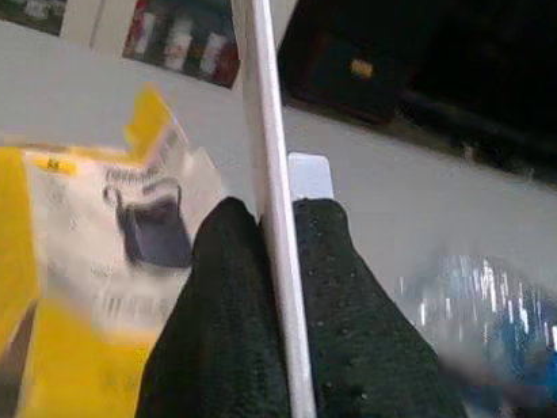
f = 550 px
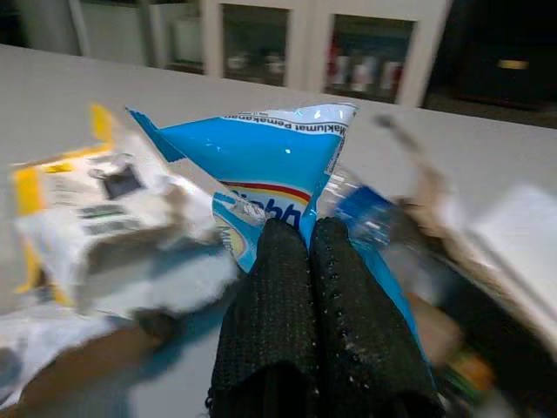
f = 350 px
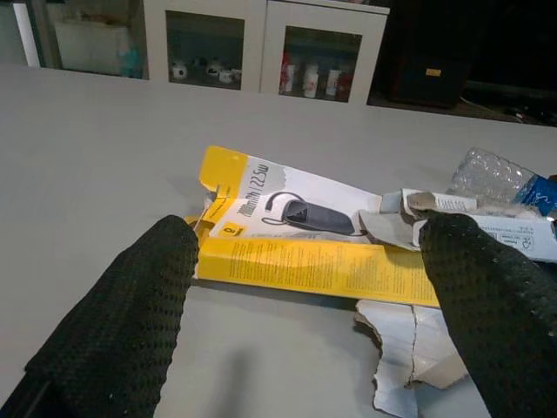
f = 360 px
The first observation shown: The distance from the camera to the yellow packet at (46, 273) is 0.192 meters.
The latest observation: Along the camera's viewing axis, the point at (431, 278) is 0.095 meters out.
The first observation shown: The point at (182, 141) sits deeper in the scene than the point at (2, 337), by 0.110 meters.
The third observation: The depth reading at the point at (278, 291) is 0.227 meters.
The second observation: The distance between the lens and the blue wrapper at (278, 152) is 0.095 meters.
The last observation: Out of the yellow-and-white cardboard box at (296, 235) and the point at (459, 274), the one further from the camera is the yellow-and-white cardboard box at (296, 235).
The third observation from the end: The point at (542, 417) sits 0.263 meters from the camera.
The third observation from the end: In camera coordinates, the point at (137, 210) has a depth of 0.261 meters.
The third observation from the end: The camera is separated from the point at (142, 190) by 0.279 meters.
